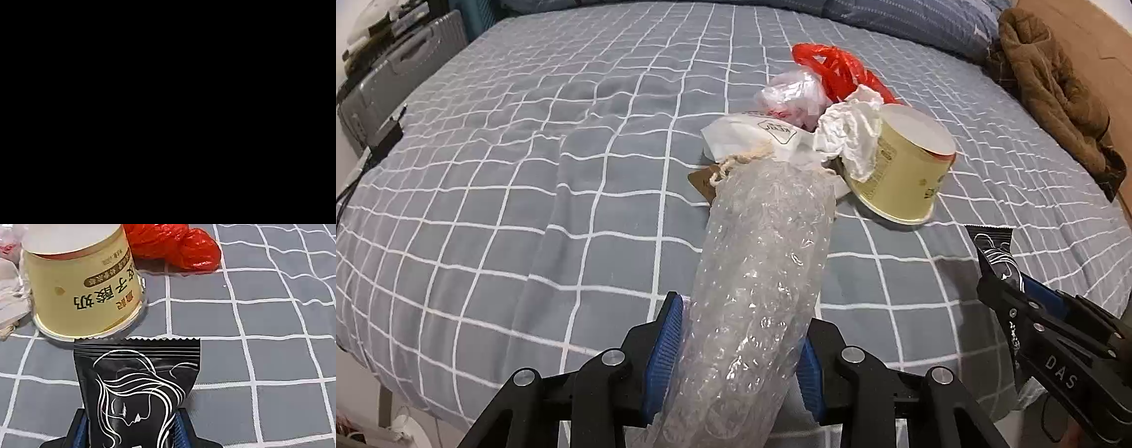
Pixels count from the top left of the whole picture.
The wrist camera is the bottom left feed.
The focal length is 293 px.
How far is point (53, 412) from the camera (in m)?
0.163
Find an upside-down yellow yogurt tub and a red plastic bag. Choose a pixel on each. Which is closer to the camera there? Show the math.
Upside-down yellow yogurt tub: at (84, 280), depth: about 16.4 cm
Red plastic bag: at (151, 228), depth: about 21.0 cm
Compare the depths: 16.4 < 21.0
Closer to the camera: upside-down yellow yogurt tub
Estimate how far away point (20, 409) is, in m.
0.167
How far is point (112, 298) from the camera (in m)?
0.180
